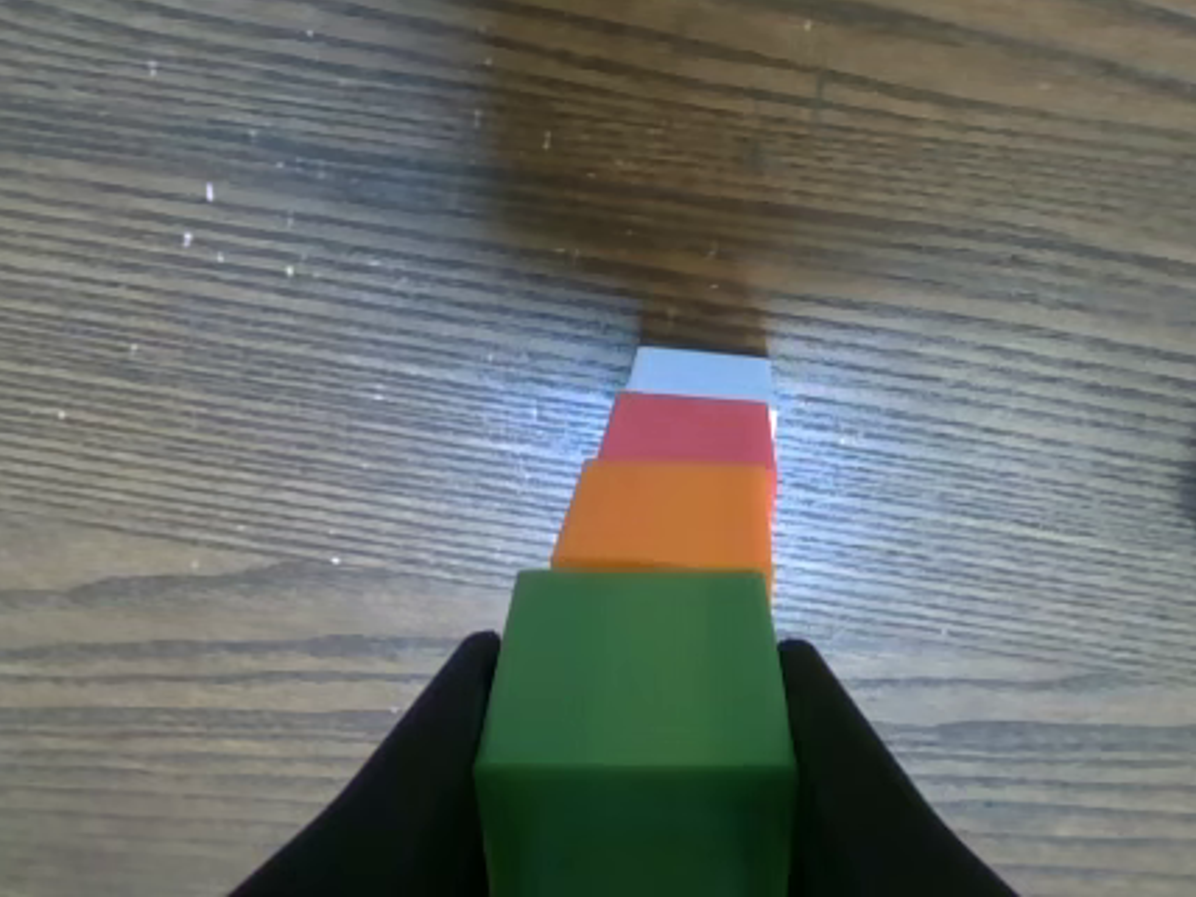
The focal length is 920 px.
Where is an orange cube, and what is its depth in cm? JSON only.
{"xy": [663, 515], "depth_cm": 11.4}
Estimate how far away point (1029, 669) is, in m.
0.201
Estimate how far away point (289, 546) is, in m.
0.202
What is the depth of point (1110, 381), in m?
0.175
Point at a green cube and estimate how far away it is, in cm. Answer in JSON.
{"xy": [638, 761], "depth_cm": 7.7}
